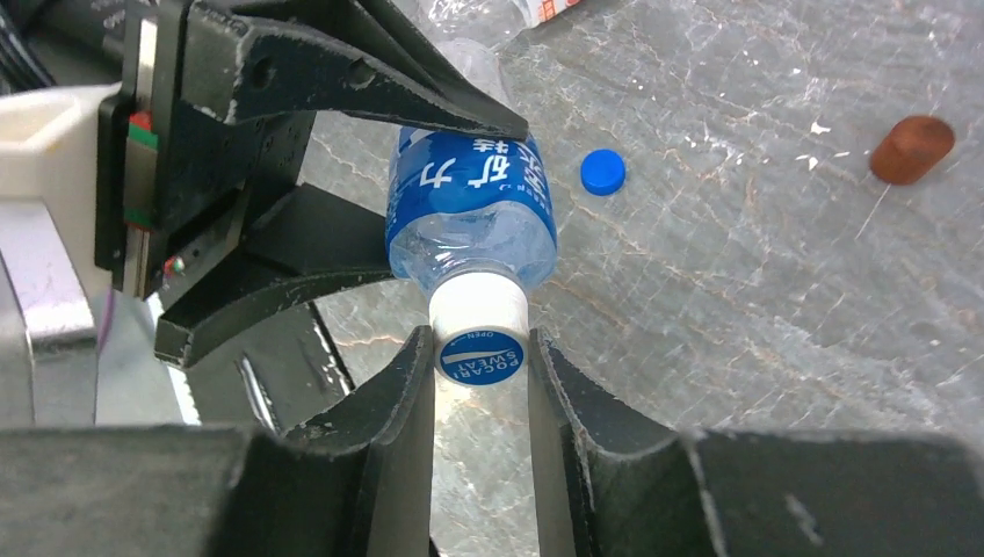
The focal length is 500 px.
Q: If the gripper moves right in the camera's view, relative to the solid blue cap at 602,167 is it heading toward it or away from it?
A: Toward it.
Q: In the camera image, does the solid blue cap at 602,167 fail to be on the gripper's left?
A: Yes.
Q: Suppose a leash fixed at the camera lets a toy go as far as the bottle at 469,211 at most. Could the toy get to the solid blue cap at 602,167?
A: No.
